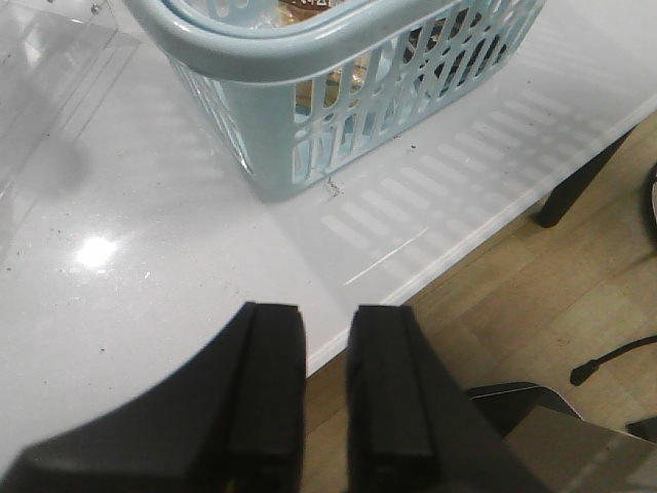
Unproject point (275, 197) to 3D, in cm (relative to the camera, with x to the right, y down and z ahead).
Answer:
(-4.1, -2.0, 38.1)

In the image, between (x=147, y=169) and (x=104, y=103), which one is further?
(x=104, y=103)

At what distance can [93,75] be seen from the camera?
1.438 ft

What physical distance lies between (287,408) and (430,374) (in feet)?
0.086

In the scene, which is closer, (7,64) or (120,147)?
(120,147)

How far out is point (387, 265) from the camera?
36.4cm

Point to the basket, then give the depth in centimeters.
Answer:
[308,50], 21.5 centimeters

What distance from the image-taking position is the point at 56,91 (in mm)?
429

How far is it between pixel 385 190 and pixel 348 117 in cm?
8.3

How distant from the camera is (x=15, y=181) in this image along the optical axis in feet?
1.280

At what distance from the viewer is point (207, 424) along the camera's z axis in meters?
0.071

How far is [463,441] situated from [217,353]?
0.146 ft

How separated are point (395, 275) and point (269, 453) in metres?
0.293

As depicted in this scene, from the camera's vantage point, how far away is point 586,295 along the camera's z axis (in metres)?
1.201

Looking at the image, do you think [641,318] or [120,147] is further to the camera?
[641,318]

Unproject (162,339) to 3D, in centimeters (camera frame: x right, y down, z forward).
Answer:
(-11.1, 7.7, 33.7)

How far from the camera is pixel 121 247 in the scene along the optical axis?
0.366m

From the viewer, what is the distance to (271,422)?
79 mm
